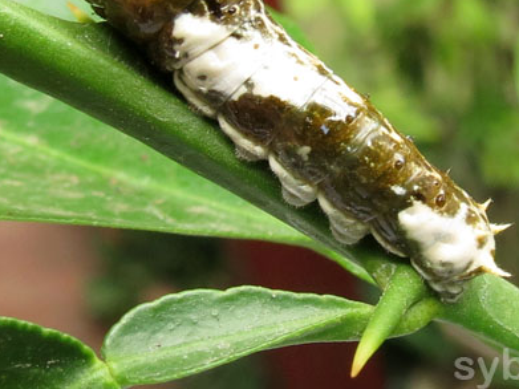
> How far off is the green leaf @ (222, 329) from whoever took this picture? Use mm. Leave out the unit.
98
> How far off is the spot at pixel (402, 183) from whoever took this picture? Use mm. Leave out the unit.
119
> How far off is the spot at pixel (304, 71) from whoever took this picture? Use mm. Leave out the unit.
121
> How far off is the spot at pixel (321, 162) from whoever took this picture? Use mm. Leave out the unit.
118
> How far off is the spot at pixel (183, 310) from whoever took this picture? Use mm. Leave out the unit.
98
